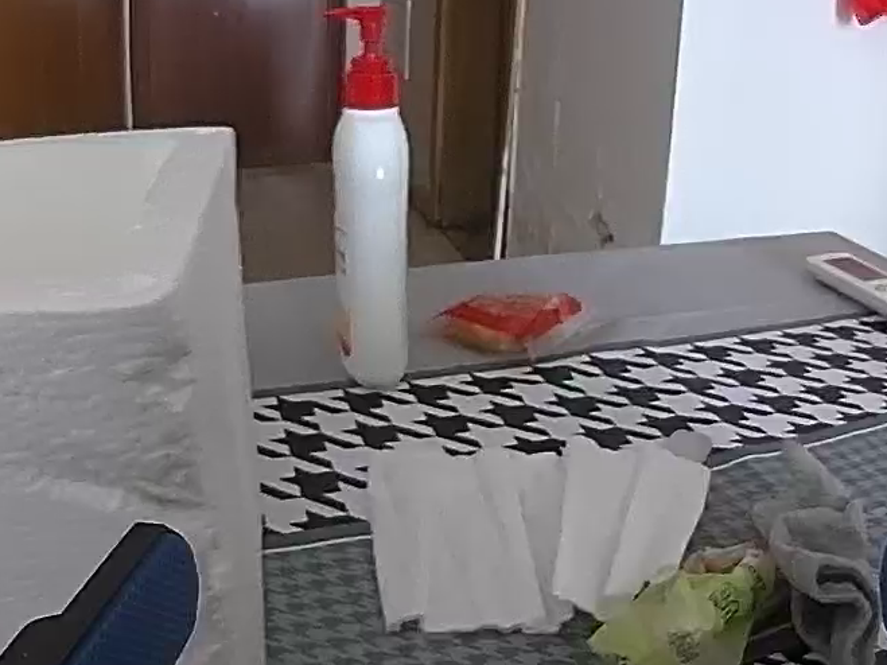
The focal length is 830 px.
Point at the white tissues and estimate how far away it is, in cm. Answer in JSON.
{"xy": [532, 536], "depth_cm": 33.1}
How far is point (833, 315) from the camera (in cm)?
57.0
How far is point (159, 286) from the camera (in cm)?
14.7
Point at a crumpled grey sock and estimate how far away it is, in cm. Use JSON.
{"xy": [828, 567], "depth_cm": 24.5}
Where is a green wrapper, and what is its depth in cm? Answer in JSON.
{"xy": [687, 621], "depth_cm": 24.4}
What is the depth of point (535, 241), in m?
2.19
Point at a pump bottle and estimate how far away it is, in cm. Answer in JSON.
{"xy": [373, 237], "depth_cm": 41.0}
